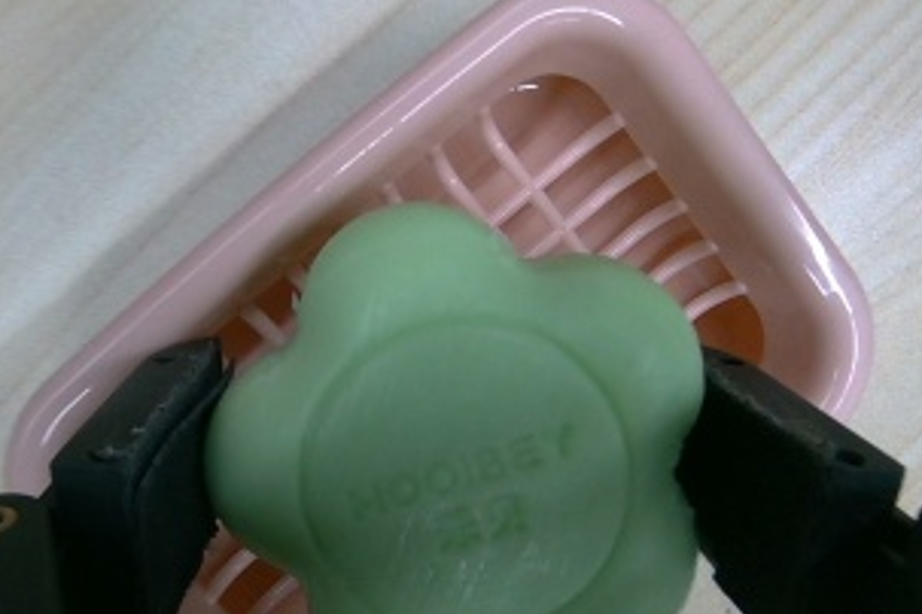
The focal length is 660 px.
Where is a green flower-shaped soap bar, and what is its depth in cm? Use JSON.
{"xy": [445, 442], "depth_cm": 7.4}
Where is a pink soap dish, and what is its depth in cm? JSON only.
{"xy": [567, 126], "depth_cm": 11.5}
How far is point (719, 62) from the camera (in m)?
0.126
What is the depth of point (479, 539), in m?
0.075
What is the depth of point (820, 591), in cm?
6.9
